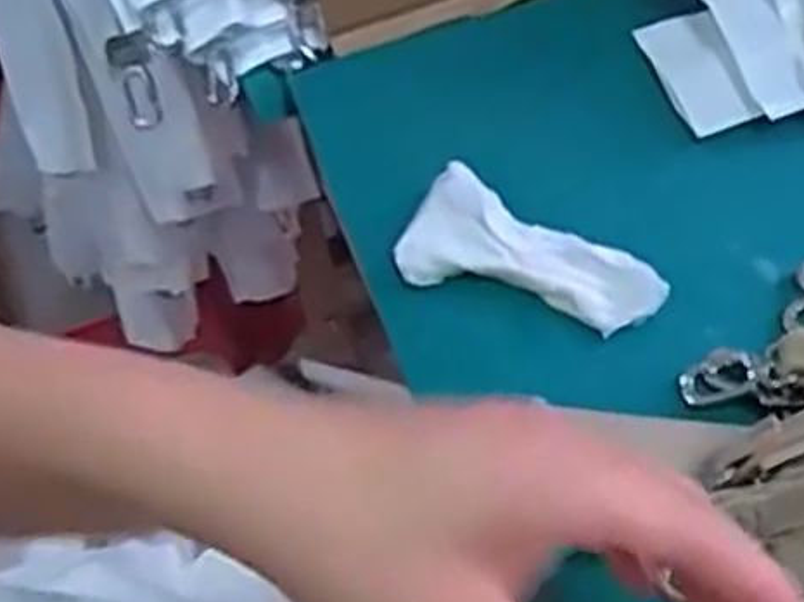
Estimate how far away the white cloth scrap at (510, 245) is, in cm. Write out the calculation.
Opposite edges: (425, 193), (652, 315)
Physical size ≈ 9.6 cm
Size in the image = √((652 − 425)² + (315 − 193)²) = 258 px
Focal length ≈ 1220 px
Distance = focal length × physical size ÷ size in the image = 1220 × 9.6 ÷ 258 = 45.4 cm
